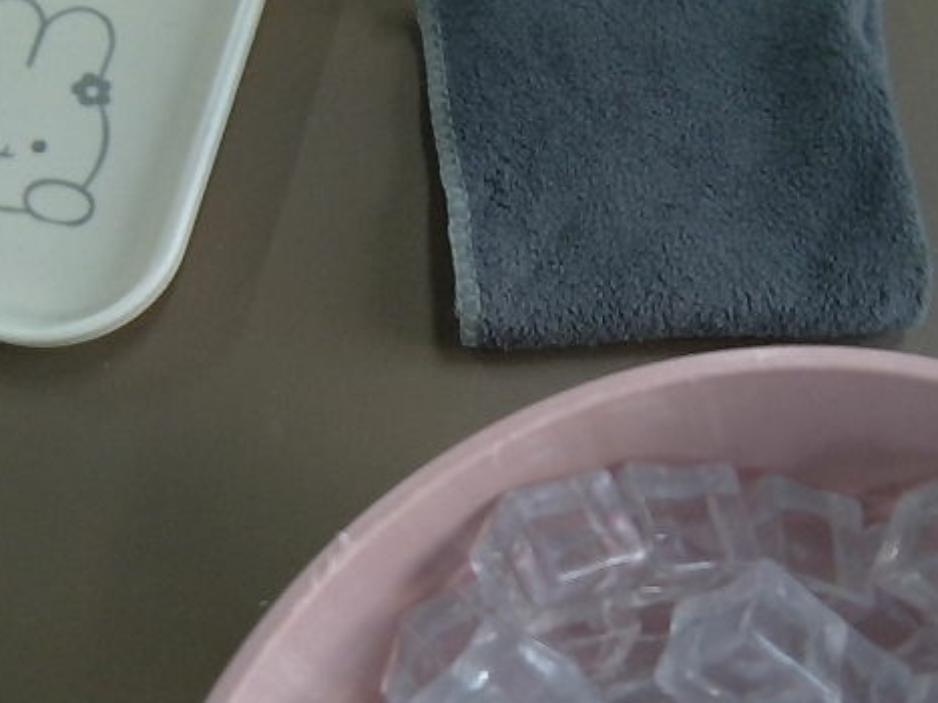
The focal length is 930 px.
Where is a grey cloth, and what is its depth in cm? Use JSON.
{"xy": [671, 157], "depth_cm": 24.5}
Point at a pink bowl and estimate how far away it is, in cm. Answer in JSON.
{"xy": [828, 416], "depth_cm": 15.4}
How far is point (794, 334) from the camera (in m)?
0.24
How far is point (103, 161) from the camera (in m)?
0.25
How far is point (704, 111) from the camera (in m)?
0.25
